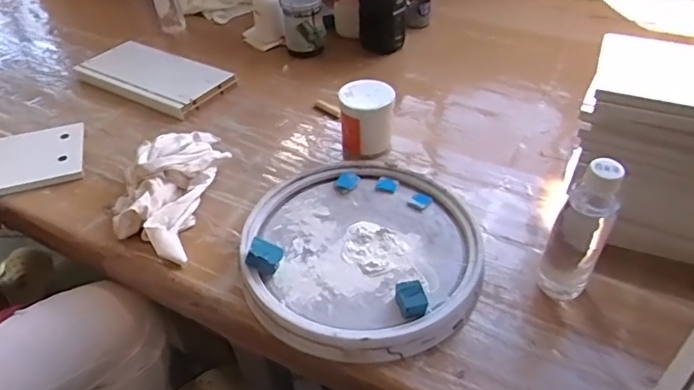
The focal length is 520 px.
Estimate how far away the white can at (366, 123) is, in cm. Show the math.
Opposite edges: (366, 79), (366, 157)
Actual size ~ 12.3 cm
Size in the image = 157 - 79 = 78 px
Depth = focal length * actual size / size in the image = 520 * 12.3 / 78 = 82.0 cm
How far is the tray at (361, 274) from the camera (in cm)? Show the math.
Opposite edges: (239, 262), (484, 262)
Actual size ~ 30.5 cm
Size in the image = 484 - 239 = 245 px
Depth = focal length * actual size / size in the image = 520 * 30.5 / 245 = 64.7 cm
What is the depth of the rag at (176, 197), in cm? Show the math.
Opposite edges: (210, 133), (158, 256)
Actual size ~ 19.1 cm
Size in the image = sqrt((210 - 158)**2 + (256 - 133)**2) = 134 px
Depth = focal length * actual size / size in the image = 520 * 19.1 / 134 = 74.1 cm
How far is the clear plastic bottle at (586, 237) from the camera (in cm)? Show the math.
Opposite edges: (613, 159), (550, 297)
Actual size ~ 16.2 cm
Size in the image = sqrt((613 - 550)**2 + (297 - 159)**2) = 152 px
Depth = focal length * actual size / size in the image = 520 * 16.2 / 152 = 55.4 cm
